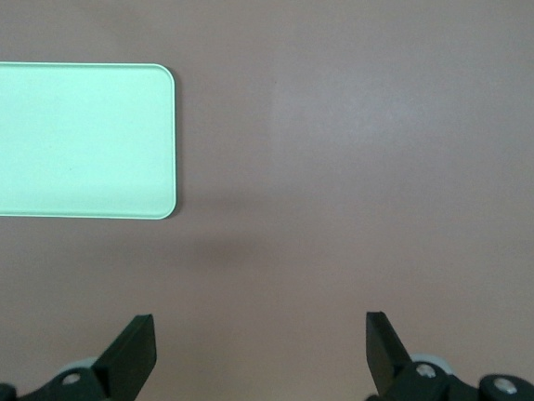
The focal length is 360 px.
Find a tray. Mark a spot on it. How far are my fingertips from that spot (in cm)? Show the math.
Where the fingertips would meet: pixel (260, 318), depth ≈ 16.4 cm
Tray: pixel (81, 134), depth ≈ 62.3 cm
Ahead = object depth - fingertip depth = 62.3 - 16.4 = 45.9 cm
Right of the fingertips ≈ -34.4 cm
Down from the fingertips ≈ -15.2 cm
Total distance = sqrt(ahead^2 + right^2 + down^2) = sqrt(45.9^2 + (-34.4)^2 + (-15.2)^2) = 59.3 cm
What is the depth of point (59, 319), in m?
0.662
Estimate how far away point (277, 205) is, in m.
0.628
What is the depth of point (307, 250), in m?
0.635
